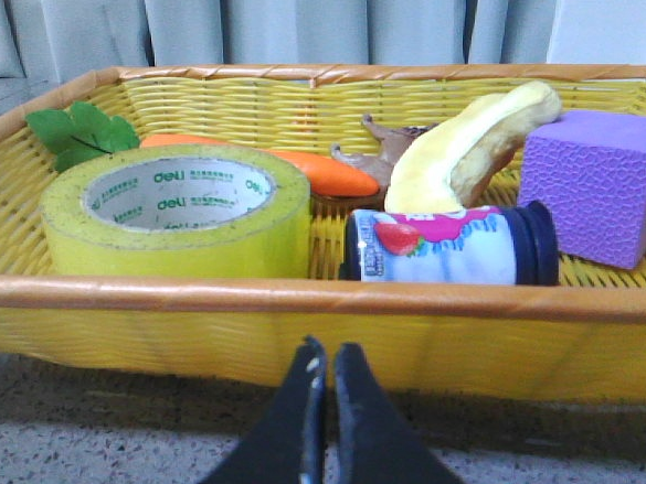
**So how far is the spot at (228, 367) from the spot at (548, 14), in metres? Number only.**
0.530

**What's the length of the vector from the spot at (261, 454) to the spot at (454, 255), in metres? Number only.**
0.144

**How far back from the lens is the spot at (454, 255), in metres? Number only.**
0.204

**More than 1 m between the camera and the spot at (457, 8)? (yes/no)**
no

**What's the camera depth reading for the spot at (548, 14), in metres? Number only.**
0.552

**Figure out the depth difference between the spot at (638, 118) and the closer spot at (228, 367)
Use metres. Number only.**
0.100

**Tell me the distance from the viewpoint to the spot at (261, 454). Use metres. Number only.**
0.075

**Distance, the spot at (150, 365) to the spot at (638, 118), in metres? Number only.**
0.263

